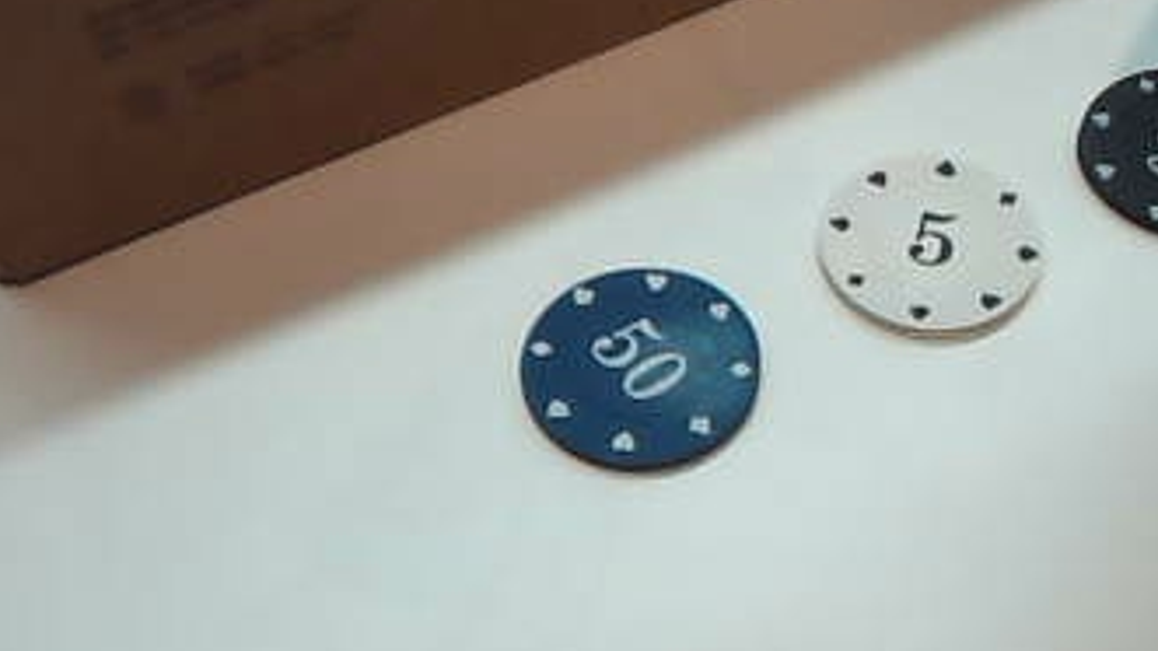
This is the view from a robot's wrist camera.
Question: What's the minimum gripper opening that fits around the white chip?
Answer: 0.037 meters

